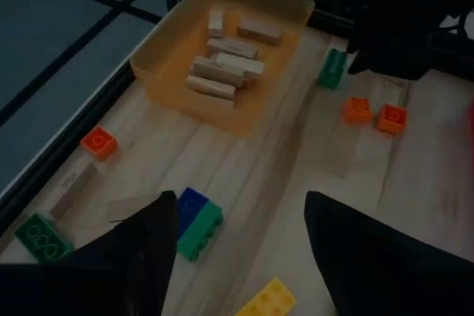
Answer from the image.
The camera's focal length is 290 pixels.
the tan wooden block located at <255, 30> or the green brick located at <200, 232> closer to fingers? the green brick
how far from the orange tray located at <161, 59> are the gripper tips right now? approximately 0.394 m
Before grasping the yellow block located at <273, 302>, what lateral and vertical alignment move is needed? 0.045 m right, then 0.182 m down
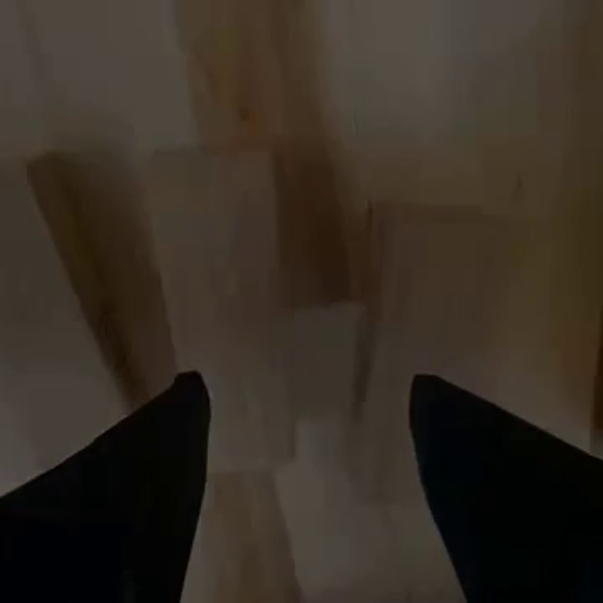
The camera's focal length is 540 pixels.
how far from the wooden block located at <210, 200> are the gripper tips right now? approximately 0.048 m
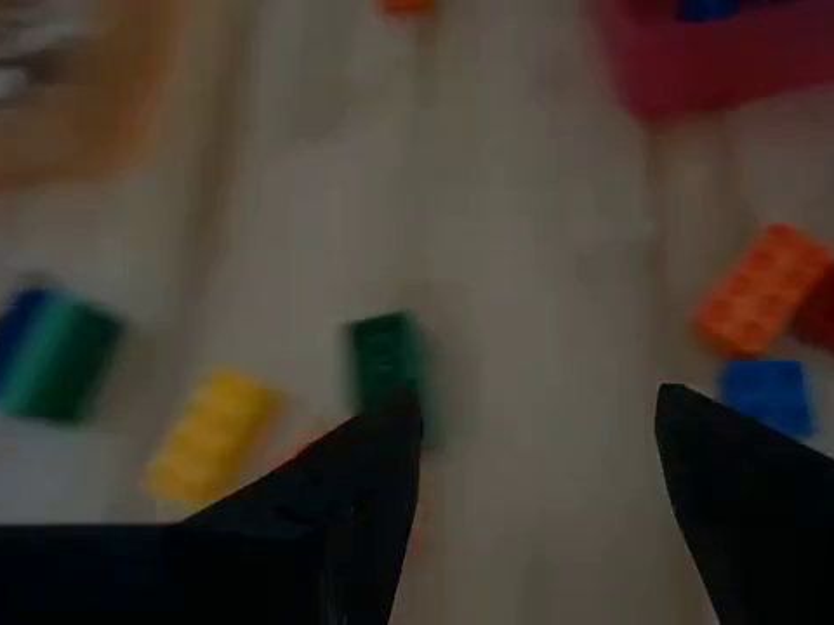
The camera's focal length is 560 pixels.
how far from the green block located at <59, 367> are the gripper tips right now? approximately 0.288 m
